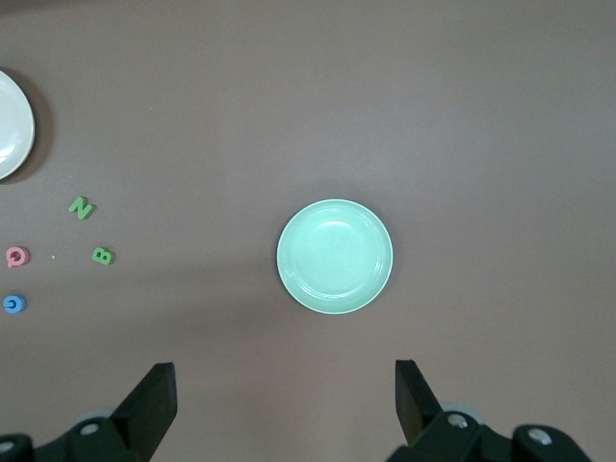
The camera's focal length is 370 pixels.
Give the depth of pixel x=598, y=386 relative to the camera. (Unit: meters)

0.69

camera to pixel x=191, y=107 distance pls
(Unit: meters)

0.63

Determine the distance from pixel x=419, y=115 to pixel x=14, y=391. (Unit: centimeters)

87

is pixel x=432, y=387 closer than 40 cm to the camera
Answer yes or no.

No.

